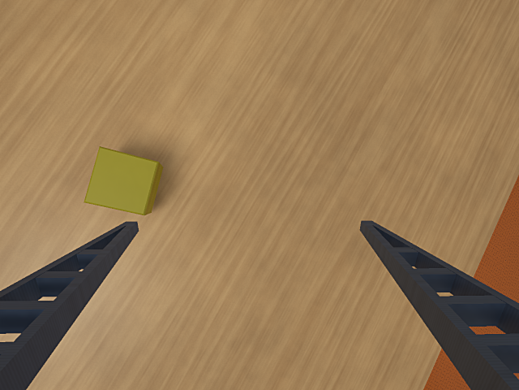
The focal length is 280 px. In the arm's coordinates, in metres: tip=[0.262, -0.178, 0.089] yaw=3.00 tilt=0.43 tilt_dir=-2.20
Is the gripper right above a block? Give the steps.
Block: at (123, 182)
Where the gripper would land: (217, 210)
Error right in the image ≈ -0.068 m
Error up in the image ≈ 0.022 m
Image right, in the arm's axes = (cos(yaw), sin(yaw)) = (cos(3.00), sin(3.00)) = (-0.990, 0.141)
Image up, in the arm's axes = (-sin(yaw), cos(yaw)) = (-0.141, -0.990)
Move = error right × image right + error up × image up = -0.068 × (-0.990, 0.141) + 0.022 × (-0.141, -0.990) = (0.064, -0.031) m
Goal = tip + move = (0.262, -0.178) + (0.064, -0.031) = (0.326, -0.209) m
Length of the move = √(0.064² + (-0.031)²) = 0.071 m
Lined up (within 0.02 m)? 0.071 ≥ 0.02, so no
